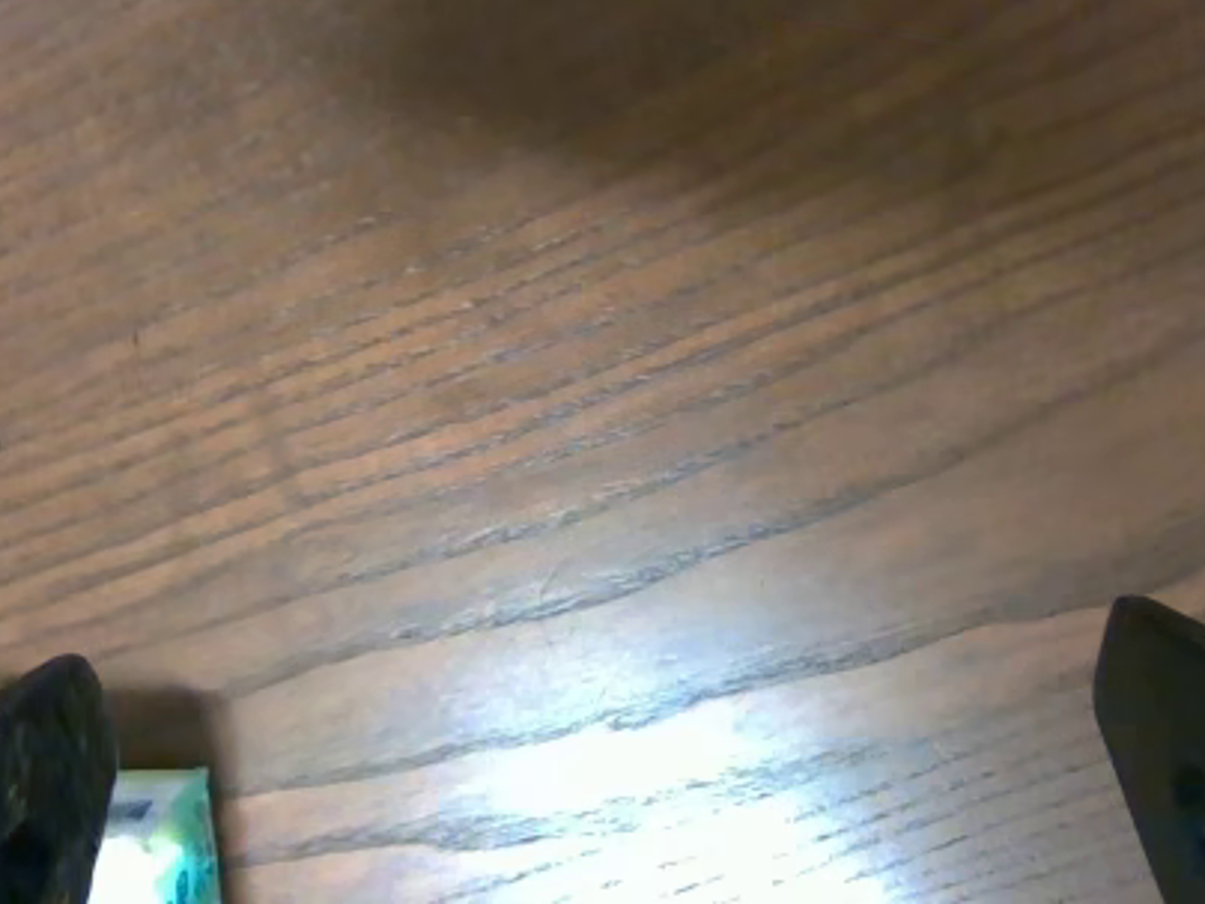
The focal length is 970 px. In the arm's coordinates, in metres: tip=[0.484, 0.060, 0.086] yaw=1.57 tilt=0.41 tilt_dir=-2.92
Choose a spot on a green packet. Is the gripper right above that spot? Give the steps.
Green packet: at (159, 842)
Spot straight below the gripper: (620, 528)
Offset right in the image ~ -0.085 m
Offset up in the image ~ -0.058 m
Image right, in the arm's axes = (cos(yaw), sin(yaw)) = (cos(1.57), sin(1.57)) = (0.001, 1.000)
Image up, in the arm's axes = (-sin(yaw), cos(yaw)) = (-1.000, 0.001)
Move = offset right * image right + offset up * image up = -0.085 * (0.001, 1.000) + (-0.058) * (-1.000, 0.001) = (0.058, -0.085) m
Target = tip + move = (0.484, 0.060) + (0.058, -0.085) = (0.542, -0.025) m
Length of the move = sqrt(0.058**2 + (-0.085)**2) = 0.103 m
Lined up (within 0.02 m)? 0.103 >= 0.02, so no
